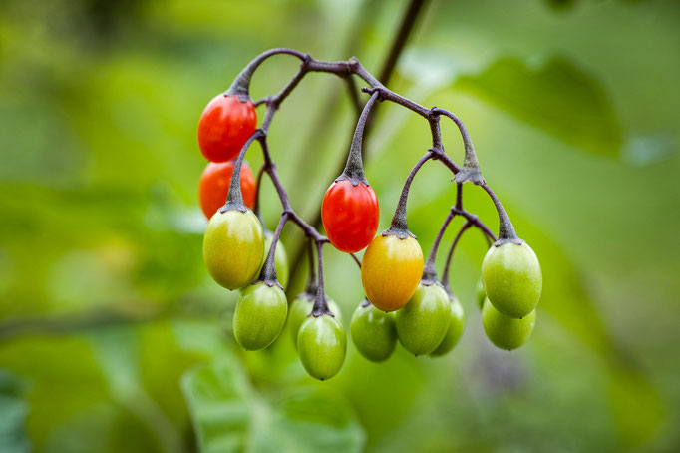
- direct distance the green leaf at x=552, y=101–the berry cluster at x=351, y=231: 0.08m.
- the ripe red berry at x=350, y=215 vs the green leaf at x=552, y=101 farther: The green leaf.
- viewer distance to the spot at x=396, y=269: 0.11m.
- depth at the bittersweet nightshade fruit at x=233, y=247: 0.11m.
